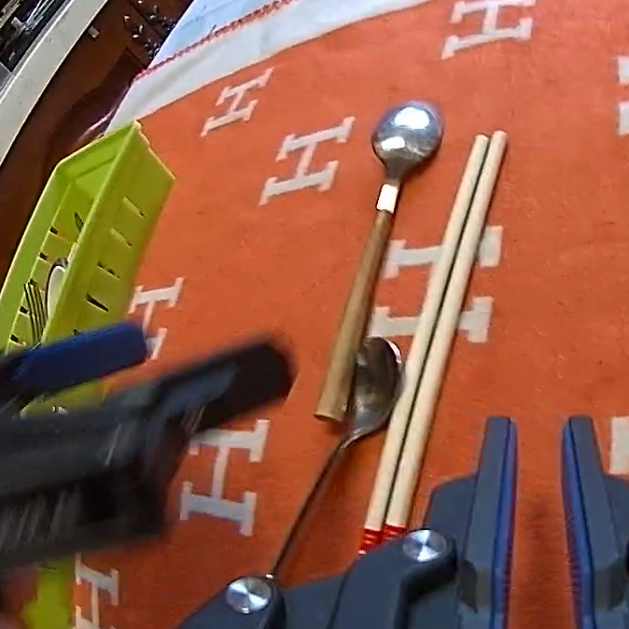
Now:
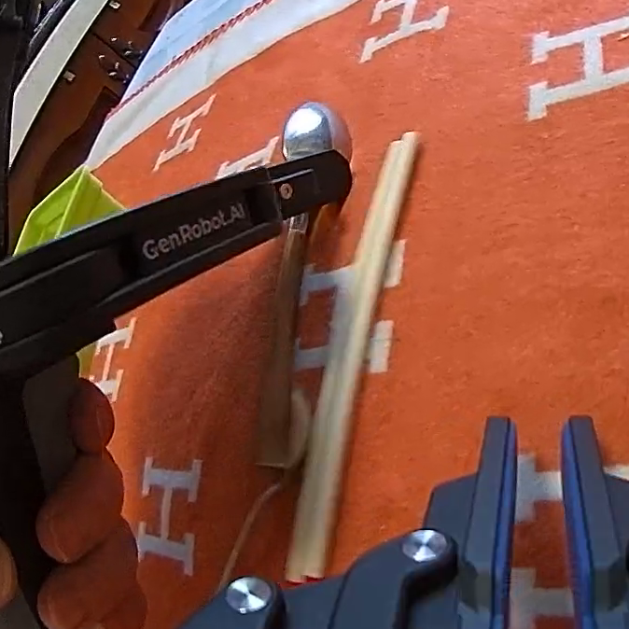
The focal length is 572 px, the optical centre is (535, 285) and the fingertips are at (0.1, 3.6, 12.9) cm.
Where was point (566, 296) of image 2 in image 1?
out of view
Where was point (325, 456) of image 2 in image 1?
[412, 418]
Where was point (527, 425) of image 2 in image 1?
[626, 392]
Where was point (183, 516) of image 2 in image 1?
[242, 475]
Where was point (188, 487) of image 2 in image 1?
[251, 447]
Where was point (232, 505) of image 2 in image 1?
[305, 464]
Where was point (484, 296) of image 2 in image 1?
[584, 281]
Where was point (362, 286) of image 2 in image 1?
[454, 263]
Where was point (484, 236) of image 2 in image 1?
[582, 230]
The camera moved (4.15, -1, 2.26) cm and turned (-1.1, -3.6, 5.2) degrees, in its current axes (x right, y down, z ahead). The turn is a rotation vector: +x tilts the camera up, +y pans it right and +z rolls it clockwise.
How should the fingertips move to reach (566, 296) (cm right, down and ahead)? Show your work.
Same point in image 1: out of view, so can't triangulate
Depth by eye ~ 15.1 cm
Right of the camera = (x - centre x) * depth / focal length = (566 - 535) * 15.1 / 572 = 0.8 cm
Down from the camera = (y - centre y) * depth / focal length = (296 - 285) * 15.1 / 572 = 0.3 cm
From the fingertips = (right, down, depth) - fingertips = (0.8, 0.3, 15.1) - (0.1, 3.6, 12.9) = (0.7, -3.3, 2.2) cm
Between the fingers? no
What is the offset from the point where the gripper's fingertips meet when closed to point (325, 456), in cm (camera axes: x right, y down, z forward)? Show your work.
Same point in image 1: (412, 418)
Lens distortion: too large to triangulate
Depth by eye ~ 15.7 cm
Right of the camera ~ -6.3 cm
Down from the camera ~ 5.1 cm
From the fingertips = (right, down, depth) - fingertips = (-6.3, 5.1, 15.7) - (0.1, 3.6, 12.9) = (-6.4, 1.5, 2.8) cm
Between the fingers? no
